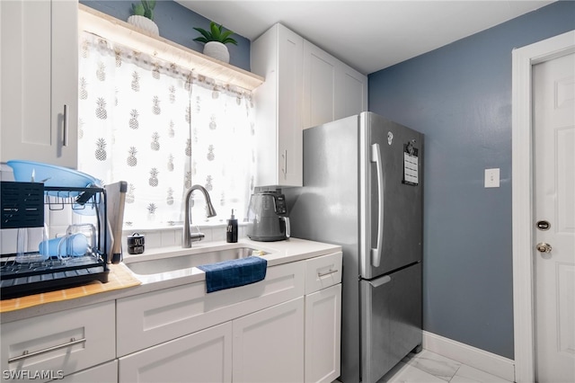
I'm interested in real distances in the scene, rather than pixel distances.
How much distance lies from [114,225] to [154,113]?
0.71 metres

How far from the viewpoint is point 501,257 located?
1.84 m

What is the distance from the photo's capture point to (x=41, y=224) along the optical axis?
856 mm

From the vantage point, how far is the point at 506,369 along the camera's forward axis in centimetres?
179

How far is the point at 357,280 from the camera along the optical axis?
5.44 feet

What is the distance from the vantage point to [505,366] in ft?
5.89

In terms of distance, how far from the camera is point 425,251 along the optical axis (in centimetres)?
220

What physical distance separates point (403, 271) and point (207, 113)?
1.80 meters

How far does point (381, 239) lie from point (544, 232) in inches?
44.4

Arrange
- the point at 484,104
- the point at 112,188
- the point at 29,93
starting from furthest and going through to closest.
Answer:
the point at 484,104
the point at 112,188
the point at 29,93

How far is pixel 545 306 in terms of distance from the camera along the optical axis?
69.2 inches

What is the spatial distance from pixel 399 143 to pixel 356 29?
905 mm

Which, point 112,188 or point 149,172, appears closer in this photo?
point 112,188

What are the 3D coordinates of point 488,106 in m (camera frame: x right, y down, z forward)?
(1.46, -0.62, 1.93)

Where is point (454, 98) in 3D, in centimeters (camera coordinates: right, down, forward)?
(131, -73, 210)

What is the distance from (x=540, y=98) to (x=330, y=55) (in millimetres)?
1523

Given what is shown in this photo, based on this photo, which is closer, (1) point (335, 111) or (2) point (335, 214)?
(2) point (335, 214)

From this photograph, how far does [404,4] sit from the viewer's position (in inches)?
67.5

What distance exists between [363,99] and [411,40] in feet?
2.11

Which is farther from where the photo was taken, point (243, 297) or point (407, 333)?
point (407, 333)

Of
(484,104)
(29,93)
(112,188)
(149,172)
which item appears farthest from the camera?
(484,104)

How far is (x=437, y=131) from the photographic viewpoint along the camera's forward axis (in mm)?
2174

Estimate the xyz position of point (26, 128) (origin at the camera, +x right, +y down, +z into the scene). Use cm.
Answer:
(-91, -22, 93)
